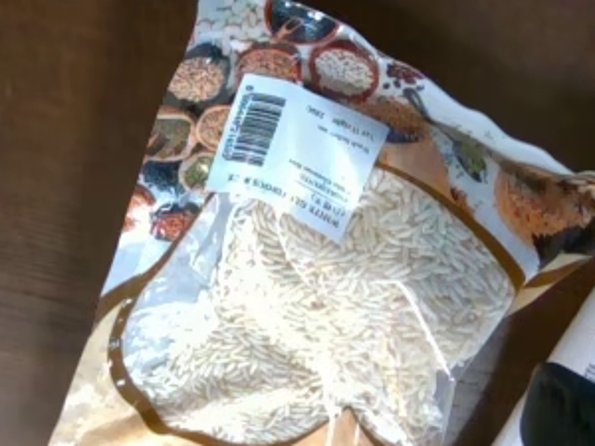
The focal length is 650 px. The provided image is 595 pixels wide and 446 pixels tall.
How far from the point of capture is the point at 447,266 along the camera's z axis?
196 millimetres

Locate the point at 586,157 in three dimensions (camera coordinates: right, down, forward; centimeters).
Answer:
(9.3, -2.2, 22.2)

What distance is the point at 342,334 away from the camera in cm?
21.7

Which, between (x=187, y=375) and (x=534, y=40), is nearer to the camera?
(x=534, y=40)

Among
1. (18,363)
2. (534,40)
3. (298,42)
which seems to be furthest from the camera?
(18,363)

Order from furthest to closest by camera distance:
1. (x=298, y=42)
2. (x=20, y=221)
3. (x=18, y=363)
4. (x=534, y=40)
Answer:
(x=18, y=363)
(x=20, y=221)
(x=534, y=40)
(x=298, y=42)

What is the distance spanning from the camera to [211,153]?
19.7cm

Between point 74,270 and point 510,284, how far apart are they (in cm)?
15.0

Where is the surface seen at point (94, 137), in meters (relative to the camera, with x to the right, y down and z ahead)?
(-0.071, -0.030, 0.218)

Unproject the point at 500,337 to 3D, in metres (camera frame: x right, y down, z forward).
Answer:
(0.072, 0.041, 0.247)

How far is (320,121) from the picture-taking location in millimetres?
197

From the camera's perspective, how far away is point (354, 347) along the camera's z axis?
0.711 feet

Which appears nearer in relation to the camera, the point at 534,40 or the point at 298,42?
the point at 298,42

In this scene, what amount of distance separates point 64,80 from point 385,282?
0.125 meters

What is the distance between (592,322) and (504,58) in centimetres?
8.7

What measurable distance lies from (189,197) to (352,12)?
0.256 ft

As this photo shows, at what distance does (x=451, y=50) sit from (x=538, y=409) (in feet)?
0.451

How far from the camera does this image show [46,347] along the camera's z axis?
0.814 ft

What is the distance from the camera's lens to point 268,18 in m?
0.178

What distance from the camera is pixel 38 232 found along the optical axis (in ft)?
0.757

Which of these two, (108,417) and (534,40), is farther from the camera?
(108,417)

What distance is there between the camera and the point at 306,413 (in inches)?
9.20

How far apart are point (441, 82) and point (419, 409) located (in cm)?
10.4
